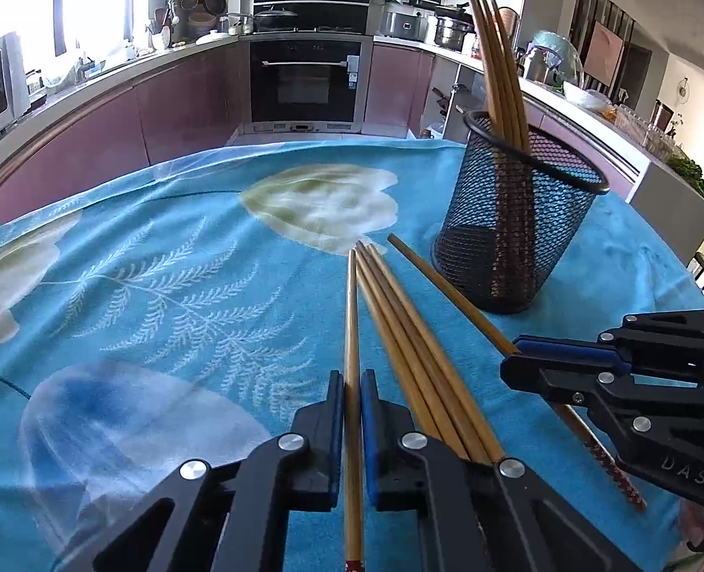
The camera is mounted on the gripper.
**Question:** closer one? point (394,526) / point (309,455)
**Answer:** Point (309,455).

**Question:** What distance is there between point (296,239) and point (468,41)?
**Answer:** 198.4 cm.

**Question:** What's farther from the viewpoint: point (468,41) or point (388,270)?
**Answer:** Point (468,41).

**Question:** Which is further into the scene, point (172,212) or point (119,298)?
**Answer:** Point (172,212).

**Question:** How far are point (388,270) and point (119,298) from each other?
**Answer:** 17.2 cm.

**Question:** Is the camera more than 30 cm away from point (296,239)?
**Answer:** No.

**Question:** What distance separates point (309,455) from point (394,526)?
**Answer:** 6.3 cm.

